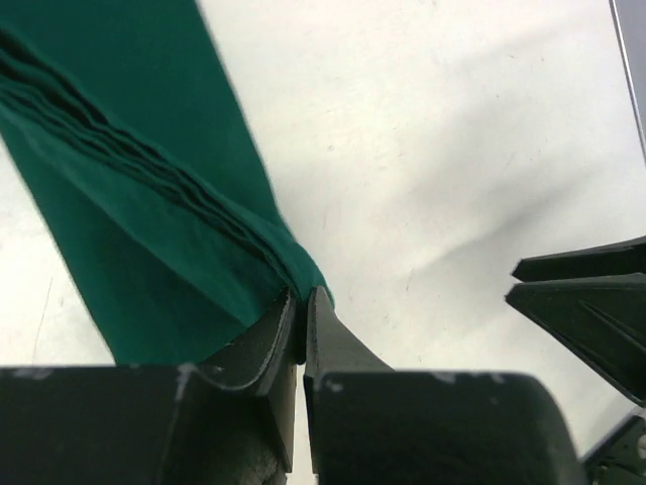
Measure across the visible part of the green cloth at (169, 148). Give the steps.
Actual span ≈ 14.6 cm
Edge pixels: (40, 209), (241, 115)
Span in the image = √((241 - 40)² + (209 - 115)²) = 222 px
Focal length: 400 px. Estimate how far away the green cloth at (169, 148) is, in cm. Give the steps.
Distance = focal length · actual span / span in the image = 400 · 14.6 / 222 = 26.3 cm
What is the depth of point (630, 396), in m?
0.199
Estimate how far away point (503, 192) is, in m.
0.407
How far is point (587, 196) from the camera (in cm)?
46.1
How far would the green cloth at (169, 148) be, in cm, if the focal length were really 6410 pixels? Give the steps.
Distance = focal length · actual span / span in the image = 6410 · 14.6 / 222 = 421.6 cm
